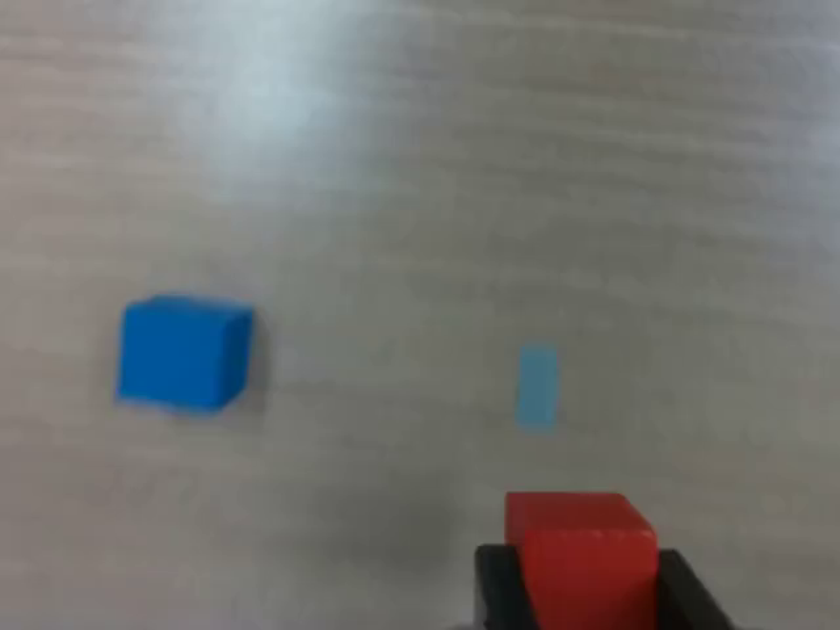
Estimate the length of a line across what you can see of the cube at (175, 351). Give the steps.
Actual span ≈ 3.4 cm
Opposite edges: (123, 346), (248, 359)
Span in pixels = √((248 - 123)² + (359 - 346)²) = 126 px
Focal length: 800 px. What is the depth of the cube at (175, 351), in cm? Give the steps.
Depth = focal length · actual span / span in pixels = 800 · 3.4 / 126 = 21.6 cm
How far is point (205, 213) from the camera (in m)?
0.219
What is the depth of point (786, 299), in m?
0.212
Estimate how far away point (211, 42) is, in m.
0.212
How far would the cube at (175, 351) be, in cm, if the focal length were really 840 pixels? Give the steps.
Depth = focal length · actual span / span in pixels = 840 · 3.4 / 126 = 22.7 cm
